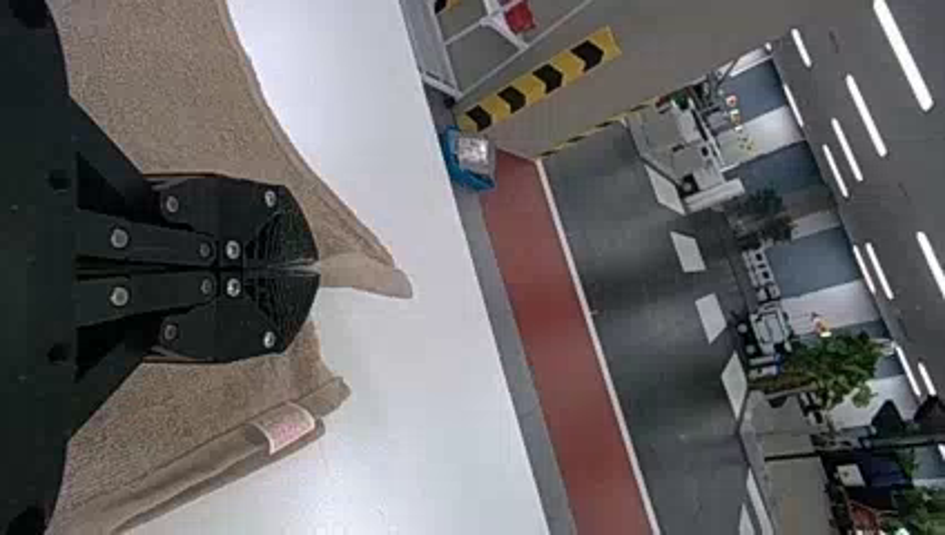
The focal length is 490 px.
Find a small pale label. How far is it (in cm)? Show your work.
Position in the image: (286, 422)
Endpoints: (265, 436), (307, 411)
Apparent size = √((307 − 265)² + (436 − 411)²) = 49 px
True size ≈ 2.9 cm
Depth = focal length × true size / apparent size = 490 × 2.9 / 49 = 29.0 cm
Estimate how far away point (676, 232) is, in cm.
645.8
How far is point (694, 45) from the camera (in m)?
2.12
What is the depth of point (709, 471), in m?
4.02
